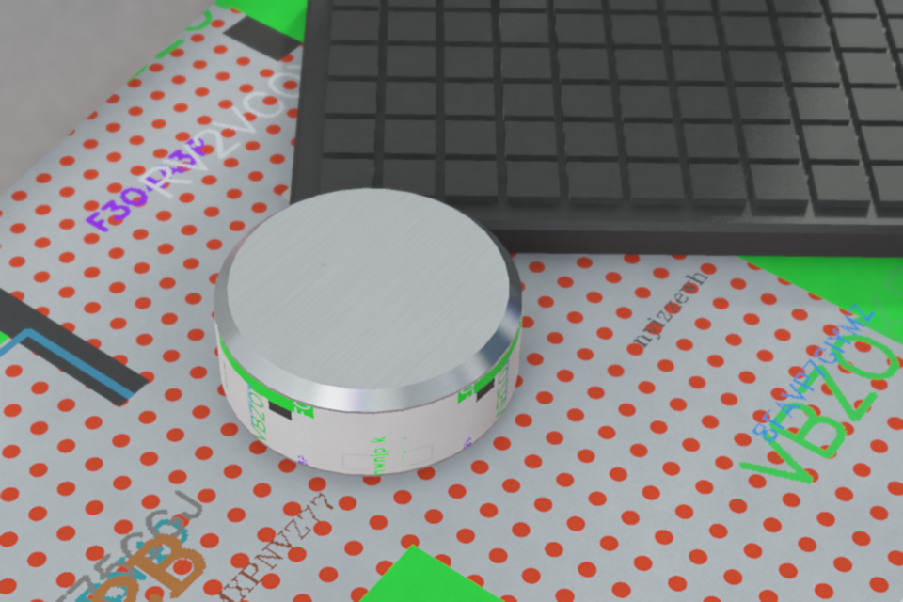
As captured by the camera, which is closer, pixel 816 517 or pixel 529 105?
pixel 816 517

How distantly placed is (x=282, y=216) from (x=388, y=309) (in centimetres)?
4.7

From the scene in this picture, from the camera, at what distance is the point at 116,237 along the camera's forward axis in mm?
533

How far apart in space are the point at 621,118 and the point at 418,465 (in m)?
0.15

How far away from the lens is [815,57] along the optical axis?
575 millimetres

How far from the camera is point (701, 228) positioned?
523mm

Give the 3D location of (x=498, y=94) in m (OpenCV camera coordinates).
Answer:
(0.015, -0.067, 0.563)

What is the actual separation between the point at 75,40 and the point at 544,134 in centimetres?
15.2

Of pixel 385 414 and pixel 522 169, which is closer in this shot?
pixel 385 414

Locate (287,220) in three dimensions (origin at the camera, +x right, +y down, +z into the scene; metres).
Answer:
(-0.046, -0.023, 0.489)

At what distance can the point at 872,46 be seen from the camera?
58.0cm

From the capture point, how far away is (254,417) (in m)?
0.47

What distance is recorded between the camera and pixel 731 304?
519 millimetres

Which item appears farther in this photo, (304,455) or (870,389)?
(870,389)

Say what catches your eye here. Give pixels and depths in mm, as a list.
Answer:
- can (369, 331): 460 mm

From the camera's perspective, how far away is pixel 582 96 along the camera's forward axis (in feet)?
1.83

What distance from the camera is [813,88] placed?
0.56m
